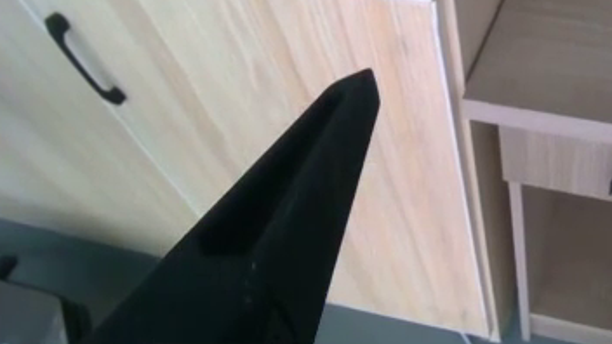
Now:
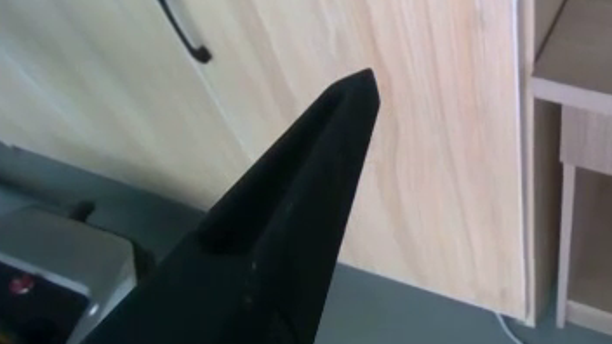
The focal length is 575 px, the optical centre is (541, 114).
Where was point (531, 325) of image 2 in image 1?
[496, 341]
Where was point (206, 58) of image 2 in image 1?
[119, 99]
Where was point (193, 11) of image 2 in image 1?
[98, 51]
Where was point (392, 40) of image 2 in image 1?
[314, 71]
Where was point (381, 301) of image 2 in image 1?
[339, 331]
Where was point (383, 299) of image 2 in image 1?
[341, 329]
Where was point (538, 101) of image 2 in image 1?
[473, 123]
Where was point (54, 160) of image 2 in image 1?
out of view
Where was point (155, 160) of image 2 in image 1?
[83, 205]
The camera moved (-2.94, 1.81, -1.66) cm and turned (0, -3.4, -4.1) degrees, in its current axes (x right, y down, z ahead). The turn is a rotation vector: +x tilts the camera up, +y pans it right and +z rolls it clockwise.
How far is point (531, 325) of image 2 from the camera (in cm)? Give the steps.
In image 1: (496, 341)
Lens distortion: small
Corrected for the turn = (496, 341) rotated by (0, 3.4, 4.1) degrees = (514, 338)
Parallax in x = 514 - 531 = -17 px
Pixels from centre = 514 - 541 = -27 px
Depth = (focal length · move right - pixels from centre · move ahead) / parallax = (575 · (-2.94) - (-27) · (-1.66)) / (-17) = (-1690.5 - 44.82) / (-17) = -1735.32 / (-17) = 102.1 cm
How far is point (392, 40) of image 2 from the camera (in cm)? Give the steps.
In image 1: (314, 71)
Lens distortion: small
Corrected for the turn = (314, 71) rotated by (0, 3.4, 4.1) degrees = (356, 57)
Parallax in x = 356 - 392 = -36 px
Pixels from centre = 356 - 541 = -185 px
Depth = (focal length · move right - pixels from centre · move ahead) / parallax = (575 · (-2.94) - (-185) · (-1.66)) / (-36) = (-1690.5 - 307.1) / (-36) = -1997.6 / (-36) = 55.5 cm
